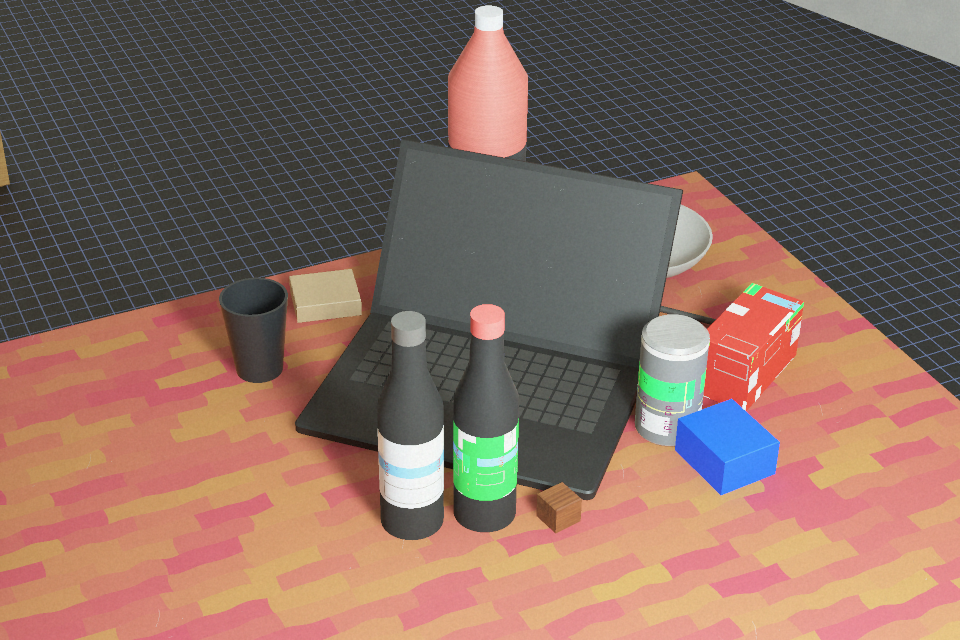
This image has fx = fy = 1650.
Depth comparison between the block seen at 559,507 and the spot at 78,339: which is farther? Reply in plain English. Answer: Given the block seen at 559,507 and the spot at 78,339, the farther one from the lens is the spot at 78,339.
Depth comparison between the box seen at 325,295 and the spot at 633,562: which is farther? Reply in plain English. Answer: Given the box seen at 325,295 and the spot at 633,562, the farther one from the lens is the box seen at 325,295.
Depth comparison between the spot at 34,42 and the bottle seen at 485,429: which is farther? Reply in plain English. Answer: Given the spot at 34,42 and the bottle seen at 485,429, the farther one from the lens is the spot at 34,42.
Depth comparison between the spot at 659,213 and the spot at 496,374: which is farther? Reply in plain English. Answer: Given the spot at 659,213 and the spot at 496,374, the farther one from the lens is the spot at 659,213.
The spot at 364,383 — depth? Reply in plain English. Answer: The spot at 364,383 lies at roughly 1.72 meters from the camera.
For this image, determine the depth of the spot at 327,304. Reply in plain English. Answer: From where the picture was taken, the spot at 327,304 is about 1.82 meters away.
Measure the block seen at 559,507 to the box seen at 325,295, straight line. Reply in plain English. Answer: Between the block seen at 559,507 and the box seen at 325,295, the distance is 0.43 meters.
